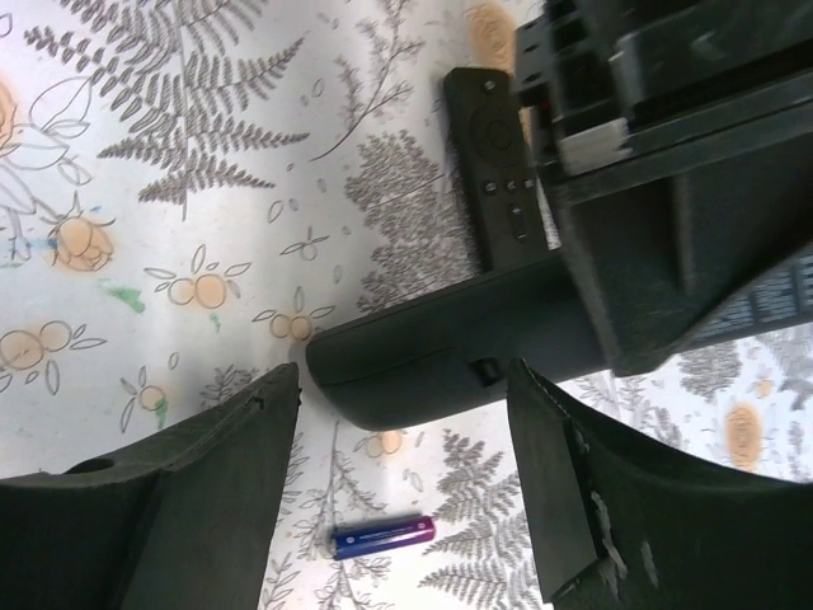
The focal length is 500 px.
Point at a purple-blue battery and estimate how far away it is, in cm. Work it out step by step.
Location: (353, 543)
Opposite edges: (333, 547), (433, 527)
Span in the image = sqrt((433 - 333)^2 + (547 - 527)^2) = 102 px
Physical span ≈ 4.2 cm
Distance = focal length * physical span / span in the image = 500 * 4.2 / 102 = 20.6 cm
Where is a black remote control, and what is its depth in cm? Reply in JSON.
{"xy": [480, 104], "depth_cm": 23.6}
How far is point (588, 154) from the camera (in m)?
0.08
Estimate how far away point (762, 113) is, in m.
0.08
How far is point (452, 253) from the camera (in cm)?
23.5
